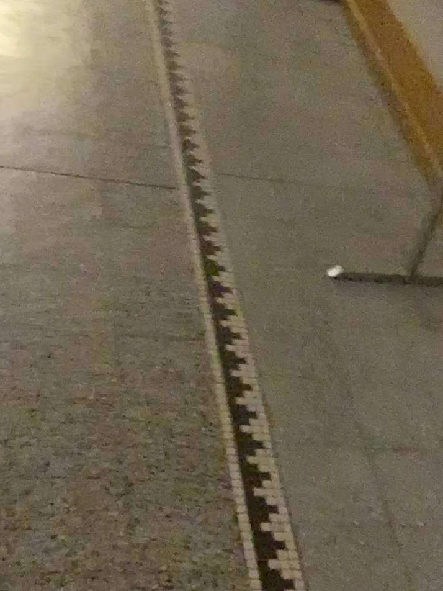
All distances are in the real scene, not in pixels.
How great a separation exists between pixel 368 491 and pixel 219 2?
92.1 inches

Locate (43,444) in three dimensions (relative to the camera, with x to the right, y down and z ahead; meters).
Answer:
(-0.32, 0.27, 1.82)

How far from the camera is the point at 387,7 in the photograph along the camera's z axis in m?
3.51

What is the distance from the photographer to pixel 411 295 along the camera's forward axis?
246cm

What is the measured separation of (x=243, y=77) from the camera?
3234 mm

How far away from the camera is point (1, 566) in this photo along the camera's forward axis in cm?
161

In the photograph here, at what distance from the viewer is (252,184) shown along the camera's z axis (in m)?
2.72

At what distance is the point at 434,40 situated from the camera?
3.07 m

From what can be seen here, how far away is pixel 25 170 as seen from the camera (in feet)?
8.31

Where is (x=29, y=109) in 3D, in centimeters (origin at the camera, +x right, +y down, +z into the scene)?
(-53, -51, 277)

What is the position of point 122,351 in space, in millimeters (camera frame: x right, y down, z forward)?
(-206, 118, 2075)

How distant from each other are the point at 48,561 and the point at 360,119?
6.54 ft

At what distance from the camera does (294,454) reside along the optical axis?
1941mm

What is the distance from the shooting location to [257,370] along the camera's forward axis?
6.95 feet

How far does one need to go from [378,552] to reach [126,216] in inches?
42.9
